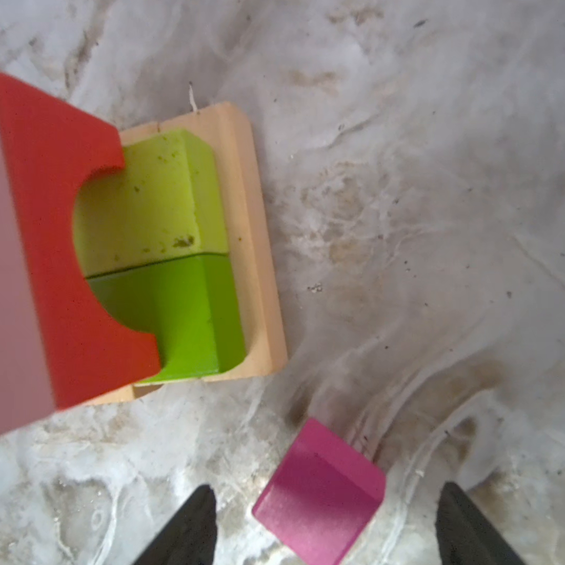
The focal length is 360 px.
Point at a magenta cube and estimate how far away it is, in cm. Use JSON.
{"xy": [322, 495], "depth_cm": 10.4}
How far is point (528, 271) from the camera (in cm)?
10.0
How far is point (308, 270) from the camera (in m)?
0.12
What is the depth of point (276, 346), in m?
0.11
